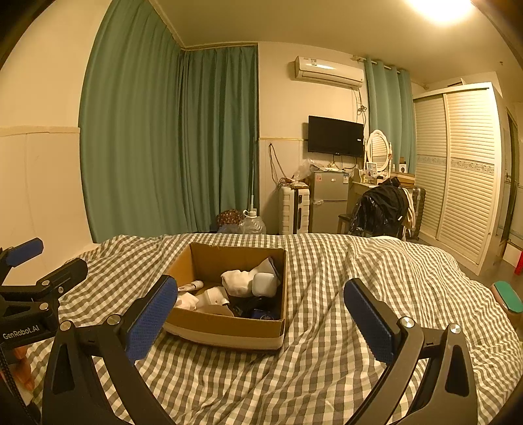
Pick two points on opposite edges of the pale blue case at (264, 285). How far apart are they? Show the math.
Physical size ~ 4.6 cm
Edge pixels: (264, 296), (266, 272)
Apparent size = sqrt((266 - 264)**2 + (296 - 272)**2) = 24 px
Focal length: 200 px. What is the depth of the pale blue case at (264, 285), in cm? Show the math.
Distance from the camera = focal length * physical size / apparent size = 200 * 4.6 / 24 = 38.3 cm
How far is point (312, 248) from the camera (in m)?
0.550
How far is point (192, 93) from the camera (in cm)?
200.1
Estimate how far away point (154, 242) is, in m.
0.555
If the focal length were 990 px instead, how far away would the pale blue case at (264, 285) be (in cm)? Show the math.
Distance from the camera = focal length * physical size / apparent size = 990 * 4.6 / 24 = 189.8 cm
